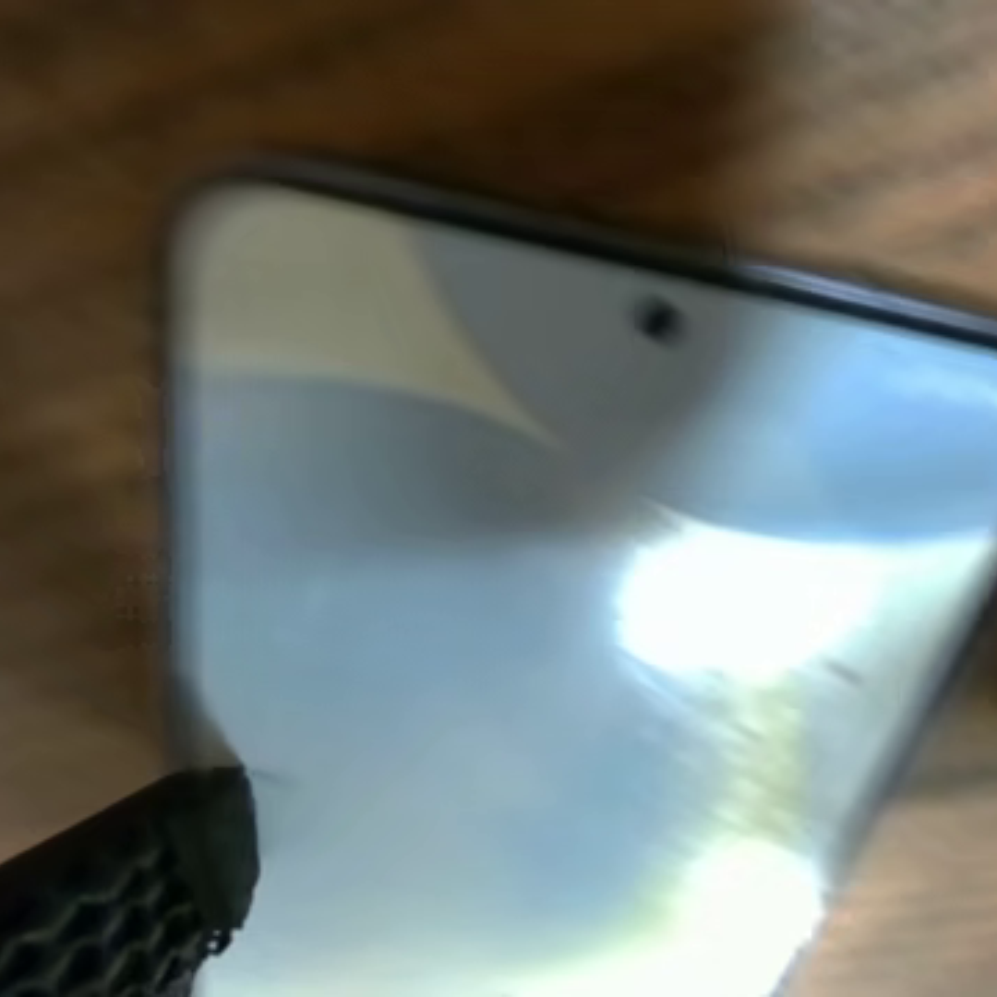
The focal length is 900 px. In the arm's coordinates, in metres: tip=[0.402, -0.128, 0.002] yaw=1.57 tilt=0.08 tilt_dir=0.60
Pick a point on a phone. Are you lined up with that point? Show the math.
Phone: pixel (613, 483)
Spot straight below the gripper: (624, 749)
Error right in the picture ~ -0.001 m
Error up in the picture ~ 0.035 m
Picture right, in the arm's axes = (cos(yaw), sin(yaw)) = (cos(1.57), sin(1.57)) = (0.001, 1.000)
Picture up, in the arm's axes = (-sin(yaw), cos(yaw)) = (-1.000, 0.001)
Move = error right * picture right + error up * picture up = -0.001 * (0.001, 1.000) + 0.035 * (-1.000, 0.001) = (-0.035, -0.001) m
Target = tip + move = (0.402, -0.128) + (-0.035, -0.001) = (0.367, -0.129) m
Distance to move = sqrt((-0.035)**2 + (-0.001)**2) = 0.035 m
Lined up (within 0.02 m)? 0.035 >= 0.02, so no
